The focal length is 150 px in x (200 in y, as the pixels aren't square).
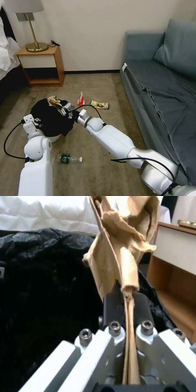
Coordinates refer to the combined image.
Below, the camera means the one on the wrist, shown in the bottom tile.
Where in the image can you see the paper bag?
(120, 249)

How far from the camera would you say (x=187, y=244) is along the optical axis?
744 millimetres

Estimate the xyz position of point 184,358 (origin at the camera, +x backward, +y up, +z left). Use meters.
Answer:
(-0.060, -0.021, -0.038)

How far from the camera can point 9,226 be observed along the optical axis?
1.746 ft

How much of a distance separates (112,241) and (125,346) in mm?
65

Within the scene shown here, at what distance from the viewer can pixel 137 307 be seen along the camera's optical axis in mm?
106

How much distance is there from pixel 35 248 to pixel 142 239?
0.459 feet

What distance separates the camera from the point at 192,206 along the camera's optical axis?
39.87 inches

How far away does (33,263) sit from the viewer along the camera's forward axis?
0.198 metres

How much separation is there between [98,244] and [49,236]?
0.096 m

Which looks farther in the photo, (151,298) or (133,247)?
(151,298)

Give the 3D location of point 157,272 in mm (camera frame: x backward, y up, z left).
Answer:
(-1021, 115, -433)

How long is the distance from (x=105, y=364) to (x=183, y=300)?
110.5 centimetres

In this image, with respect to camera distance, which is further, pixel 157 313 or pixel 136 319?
pixel 157 313

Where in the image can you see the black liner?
(25, 287)

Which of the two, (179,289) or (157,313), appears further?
(179,289)

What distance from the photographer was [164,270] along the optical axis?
1.053 meters

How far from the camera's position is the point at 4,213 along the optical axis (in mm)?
510

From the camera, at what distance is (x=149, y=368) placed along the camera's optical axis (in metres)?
0.086
